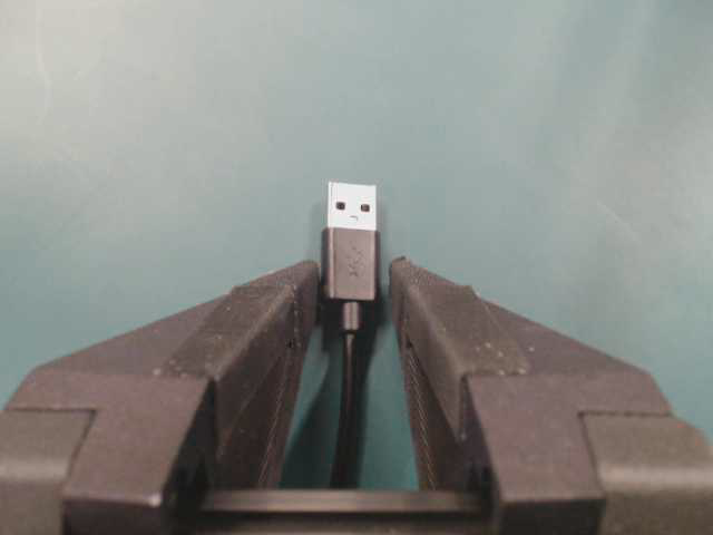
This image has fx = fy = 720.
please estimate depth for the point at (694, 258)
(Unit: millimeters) approximately 154mm
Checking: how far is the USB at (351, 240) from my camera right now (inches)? approximately 6.4in
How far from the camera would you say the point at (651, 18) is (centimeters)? approximately 17.1cm
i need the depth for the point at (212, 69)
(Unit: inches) approximately 6.3in
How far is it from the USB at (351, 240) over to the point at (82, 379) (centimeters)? approximately 8.9cm
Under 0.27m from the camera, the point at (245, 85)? yes
